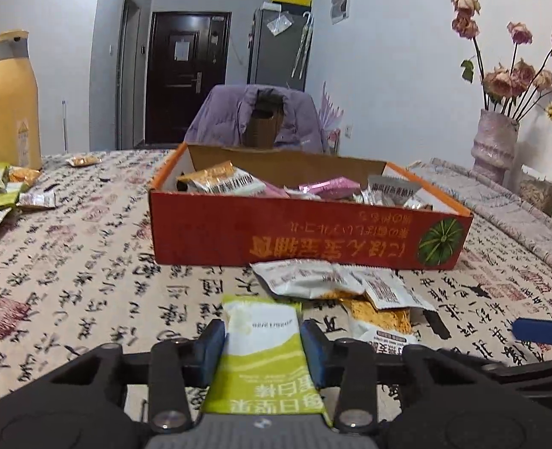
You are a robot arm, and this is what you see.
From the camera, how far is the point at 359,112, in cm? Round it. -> 187 cm
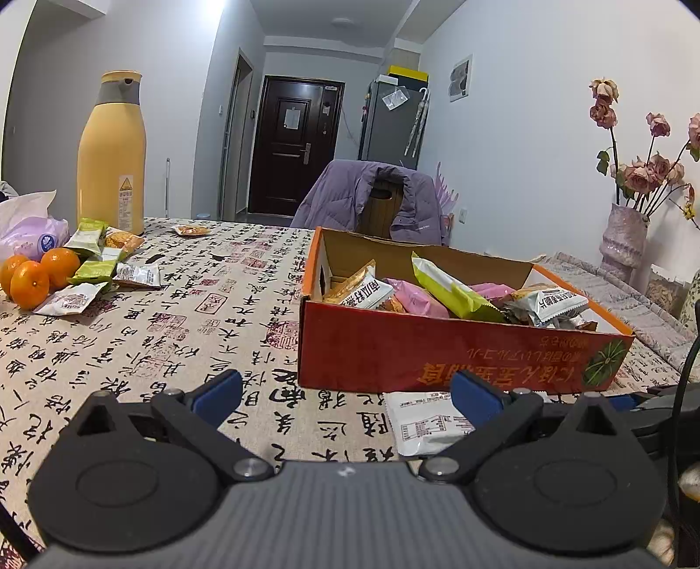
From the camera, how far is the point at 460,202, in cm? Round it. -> 200 cm
